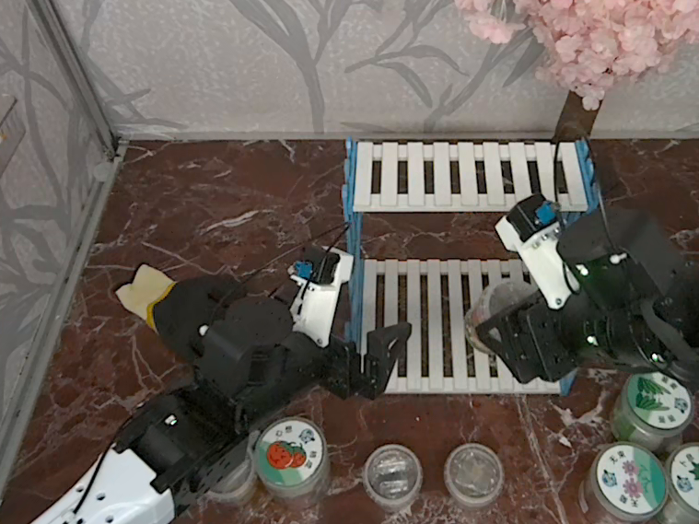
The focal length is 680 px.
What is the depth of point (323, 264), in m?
0.631
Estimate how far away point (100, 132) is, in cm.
122.3
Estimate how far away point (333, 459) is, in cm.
86.6
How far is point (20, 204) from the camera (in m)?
1.014
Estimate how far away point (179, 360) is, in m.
0.951
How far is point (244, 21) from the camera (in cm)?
108.7
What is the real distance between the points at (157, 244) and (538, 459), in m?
0.662
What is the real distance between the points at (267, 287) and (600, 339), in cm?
62.5
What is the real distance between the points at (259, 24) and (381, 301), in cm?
48.5
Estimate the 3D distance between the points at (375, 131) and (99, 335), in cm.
56.9
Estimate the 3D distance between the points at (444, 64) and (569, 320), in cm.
69.4
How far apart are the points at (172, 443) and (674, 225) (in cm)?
86.8
